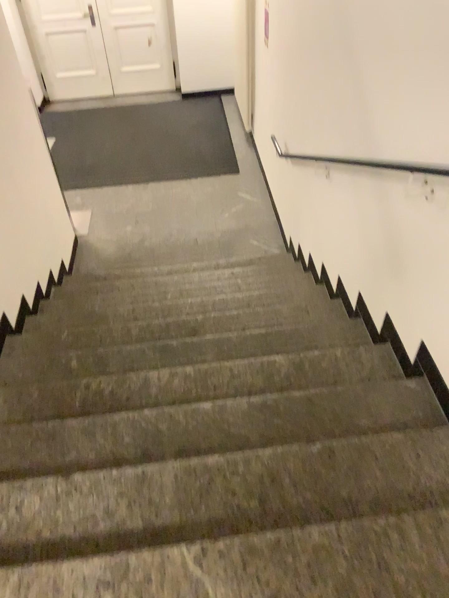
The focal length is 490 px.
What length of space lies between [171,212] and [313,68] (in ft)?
7.74

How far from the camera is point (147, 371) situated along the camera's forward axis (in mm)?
2229

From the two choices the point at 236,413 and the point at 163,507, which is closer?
the point at 163,507

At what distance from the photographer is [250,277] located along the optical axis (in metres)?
3.58

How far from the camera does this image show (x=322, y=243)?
3.13 metres

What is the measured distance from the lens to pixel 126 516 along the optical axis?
1.38 meters

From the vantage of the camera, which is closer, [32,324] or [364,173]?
[364,173]

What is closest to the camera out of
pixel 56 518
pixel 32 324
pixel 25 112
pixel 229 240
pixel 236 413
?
pixel 56 518

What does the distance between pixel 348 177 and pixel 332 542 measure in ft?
6.02

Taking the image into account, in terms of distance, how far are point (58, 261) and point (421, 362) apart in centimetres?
292

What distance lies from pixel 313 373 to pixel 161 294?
62.0 inches

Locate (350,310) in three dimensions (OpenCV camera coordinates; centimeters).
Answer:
(71, 10, 277)

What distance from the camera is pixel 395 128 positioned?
75.2 inches

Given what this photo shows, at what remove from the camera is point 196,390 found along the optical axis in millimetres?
2004

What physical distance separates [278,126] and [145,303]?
1.90 metres

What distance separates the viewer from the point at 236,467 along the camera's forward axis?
1.53 metres

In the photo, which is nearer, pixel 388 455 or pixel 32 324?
pixel 388 455

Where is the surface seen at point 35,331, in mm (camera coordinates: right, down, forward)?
(-1073, 222, 2820)

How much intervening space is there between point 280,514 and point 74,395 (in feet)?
3.56

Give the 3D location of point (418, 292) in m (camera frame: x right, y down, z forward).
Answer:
(0.73, 0.00, 1.85)

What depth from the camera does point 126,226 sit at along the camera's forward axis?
4773 millimetres

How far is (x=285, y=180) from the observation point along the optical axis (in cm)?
398

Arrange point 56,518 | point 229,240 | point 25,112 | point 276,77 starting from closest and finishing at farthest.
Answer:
point 56,518, point 25,112, point 276,77, point 229,240
